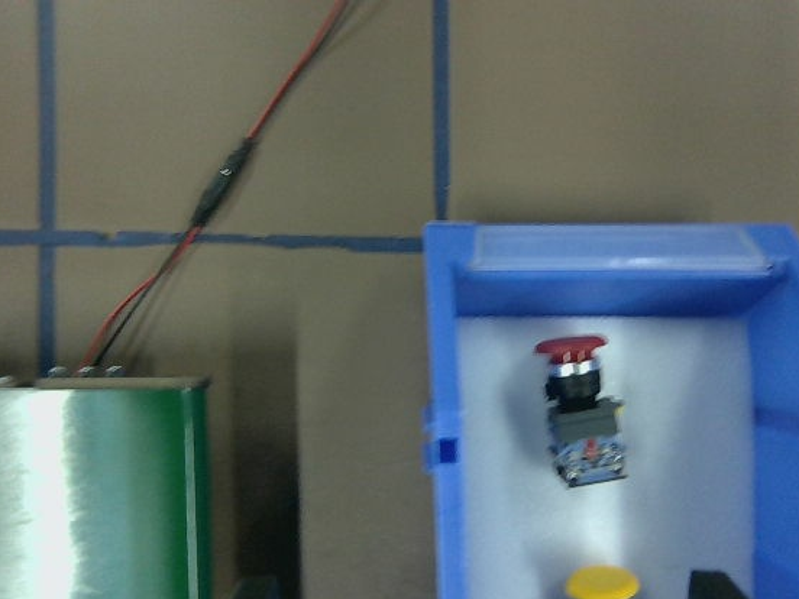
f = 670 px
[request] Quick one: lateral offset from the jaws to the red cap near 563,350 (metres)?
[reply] 0.058 metres to the right
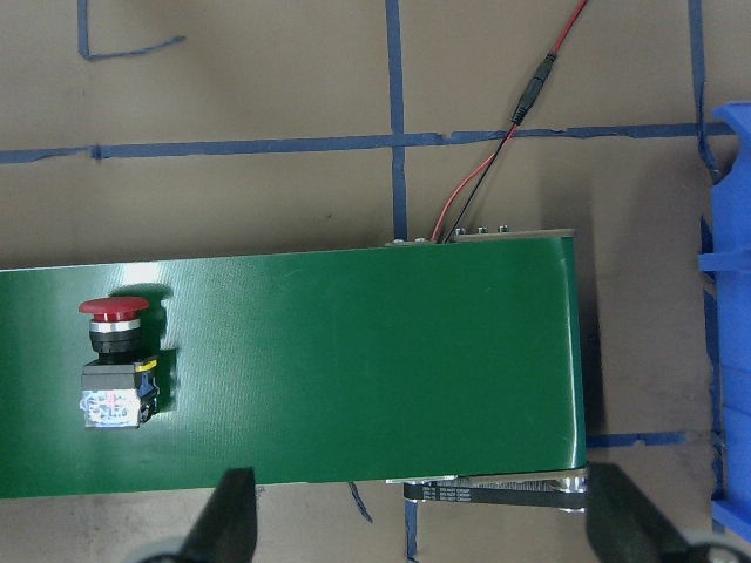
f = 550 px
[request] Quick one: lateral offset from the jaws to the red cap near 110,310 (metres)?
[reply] 0.178 metres to the left
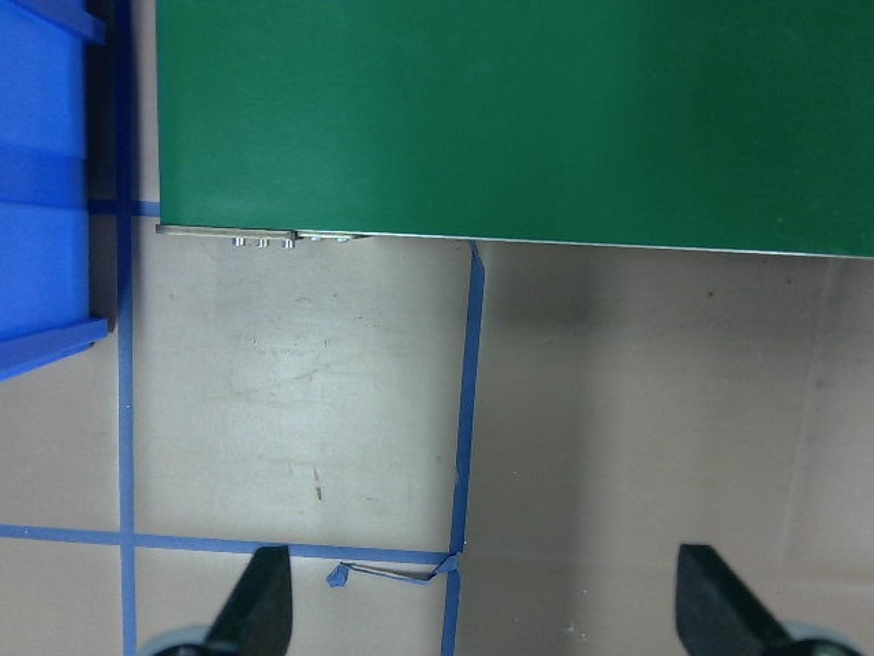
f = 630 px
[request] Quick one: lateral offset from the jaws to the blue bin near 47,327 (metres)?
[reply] 0.251 metres to the left
